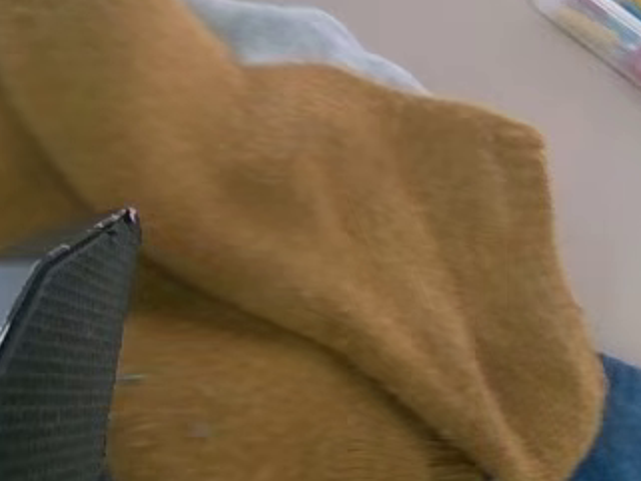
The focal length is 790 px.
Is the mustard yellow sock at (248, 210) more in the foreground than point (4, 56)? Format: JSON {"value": false}
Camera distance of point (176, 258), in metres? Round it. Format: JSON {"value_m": 0.15}
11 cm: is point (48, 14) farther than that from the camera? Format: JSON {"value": true}
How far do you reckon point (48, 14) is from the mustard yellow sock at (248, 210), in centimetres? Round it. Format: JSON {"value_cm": 5}
